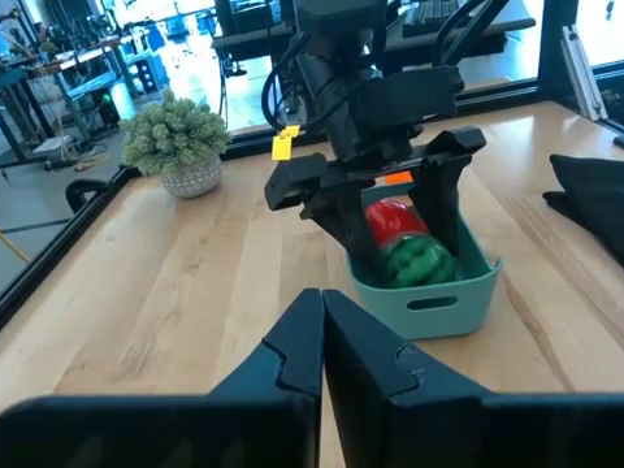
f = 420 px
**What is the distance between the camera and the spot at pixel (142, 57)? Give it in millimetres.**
4227

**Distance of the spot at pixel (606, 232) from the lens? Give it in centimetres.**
36.5

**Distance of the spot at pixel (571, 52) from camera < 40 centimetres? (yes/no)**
No.

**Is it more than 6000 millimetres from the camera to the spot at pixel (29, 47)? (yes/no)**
No.

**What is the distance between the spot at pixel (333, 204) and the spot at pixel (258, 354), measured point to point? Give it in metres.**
0.239

